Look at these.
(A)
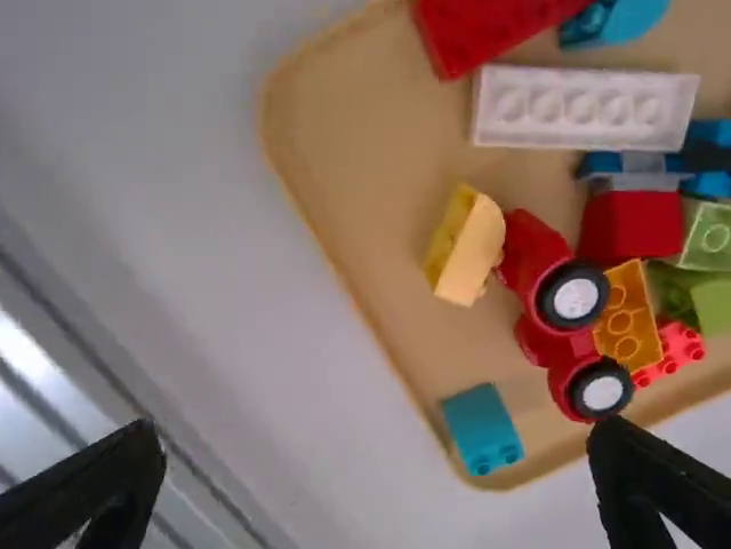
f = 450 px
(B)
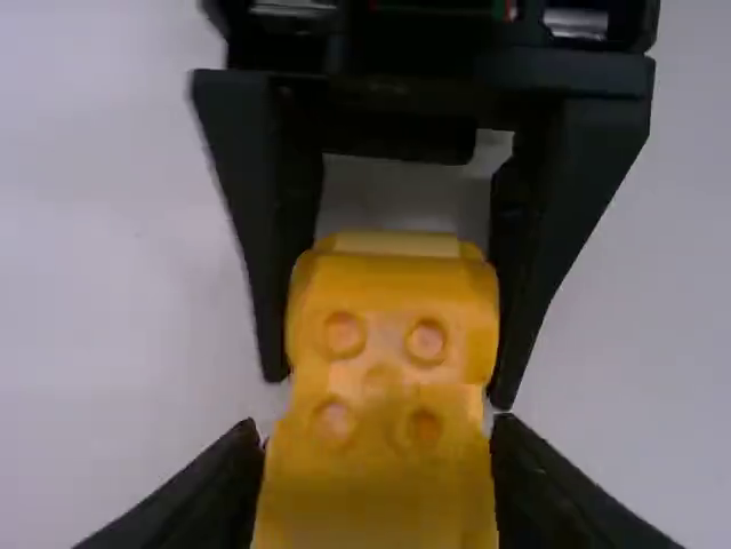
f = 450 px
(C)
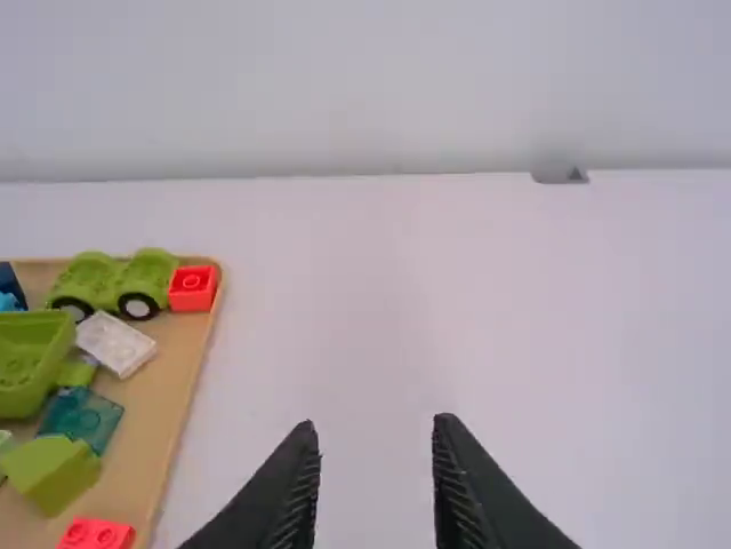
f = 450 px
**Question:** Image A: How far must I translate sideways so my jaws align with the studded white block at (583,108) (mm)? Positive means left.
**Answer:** -93

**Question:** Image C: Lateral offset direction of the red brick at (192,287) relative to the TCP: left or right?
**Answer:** left

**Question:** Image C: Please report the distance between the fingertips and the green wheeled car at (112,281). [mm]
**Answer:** 336

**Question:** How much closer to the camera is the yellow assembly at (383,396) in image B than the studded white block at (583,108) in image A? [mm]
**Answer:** 99

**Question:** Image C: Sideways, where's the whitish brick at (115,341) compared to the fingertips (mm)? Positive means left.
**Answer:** 189

